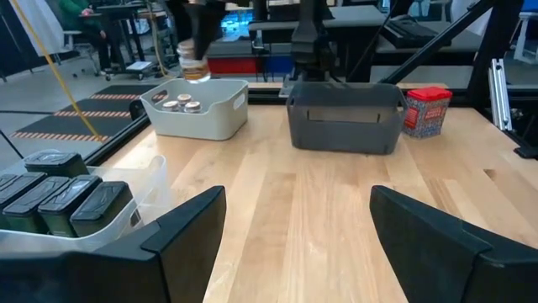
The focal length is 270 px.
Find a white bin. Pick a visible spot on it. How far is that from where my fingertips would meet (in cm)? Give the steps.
Where the fingertips would meet: at (296, 202), depth ≈ 11.0 cm
White bin: at (221, 118), depth ≈ 50.5 cm
Forward = object depth - fingertip depth = 50.5 - 11.0 = 39.5 cm
Right of the fingertips ≈ -10.2 cm
Down from the fingertips ≈ -8.6 cm
Total distance = sqrt(forward^2 + right^2 + down^2) = sqrt(39.5^2 + (-10.2)^2 + (-8.6)^2) = 41.7 cm
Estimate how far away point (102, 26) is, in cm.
361.1
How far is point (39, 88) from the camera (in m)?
3.961
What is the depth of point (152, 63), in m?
4.095
